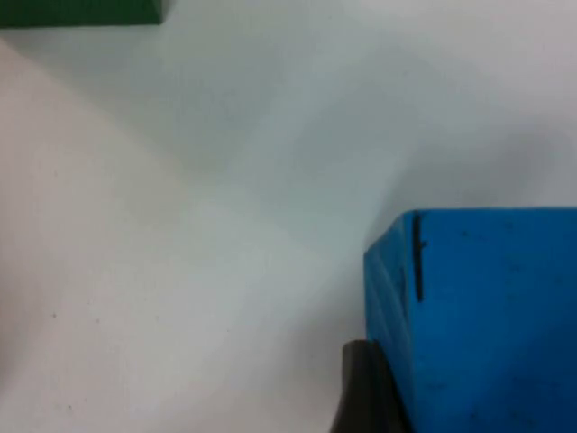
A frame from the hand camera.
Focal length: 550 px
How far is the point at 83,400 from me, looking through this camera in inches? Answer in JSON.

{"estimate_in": 5.3}

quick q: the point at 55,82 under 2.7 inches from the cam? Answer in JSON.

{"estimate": false}

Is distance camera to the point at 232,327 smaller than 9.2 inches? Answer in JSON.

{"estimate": true}

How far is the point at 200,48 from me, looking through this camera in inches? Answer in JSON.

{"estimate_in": 6.1}

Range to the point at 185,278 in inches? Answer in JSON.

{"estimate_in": 5.6}

